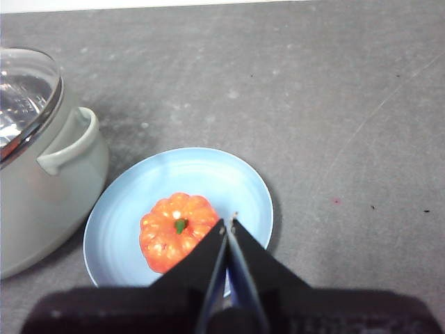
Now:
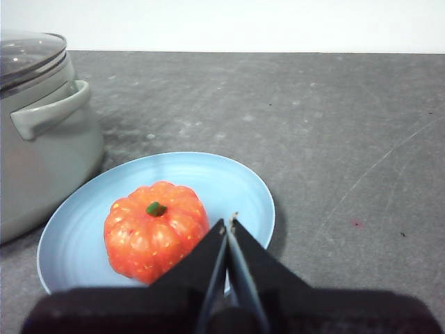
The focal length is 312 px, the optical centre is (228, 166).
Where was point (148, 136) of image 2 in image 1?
[142, 125]
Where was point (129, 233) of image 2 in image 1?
[163, 247]
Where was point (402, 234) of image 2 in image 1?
[372, 207]
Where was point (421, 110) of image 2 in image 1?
[390, 72]
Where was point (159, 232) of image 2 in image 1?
[187, 243]
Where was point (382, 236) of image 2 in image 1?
[356, 211]
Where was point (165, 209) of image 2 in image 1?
[187, 222]
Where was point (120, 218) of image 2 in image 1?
[153, 234]
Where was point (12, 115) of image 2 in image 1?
[38, 159]
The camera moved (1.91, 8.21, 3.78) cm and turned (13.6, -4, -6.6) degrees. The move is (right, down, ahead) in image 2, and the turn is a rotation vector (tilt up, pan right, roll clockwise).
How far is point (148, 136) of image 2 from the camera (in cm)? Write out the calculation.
Same point in image 1: (142, 125)
Lens distortion: small
With the camera's turn undone = (142, 125) rotated by (-13.6, 4, 6.6) degrees = (166, 191)
Parallax in y = 191 - 136 = 55 px
Pixels from centre = 191 - 166 = 25 px
Depth = (focal length * move down - pixels from centre * move ahead) / parallax = (312 * 8.21 - 25 * 3.78) / 55 = (2561.52 - 94.5) / 55 = 2467.02 / 55 = 44.9 cm
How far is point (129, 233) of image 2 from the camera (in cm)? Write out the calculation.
Same point in image 1: (163, 247)
Lens distortion: small
With the camera's turn undone = (163, 247) rotated by (-13.6, 4, 6.6) degrees = (166, 323)
Parallax in y = 323 - 233 = 90 px
Pixels from centre = 323 - 166 = 157 px
Depth = (focal length * move down - pixels from centre * move ahead) / parallax = (312 * 8.21 - 157 * 3.78) / 90 = (2561.52 - 593.46) / 90 = 1968.06 / 90 = 21.9 cm
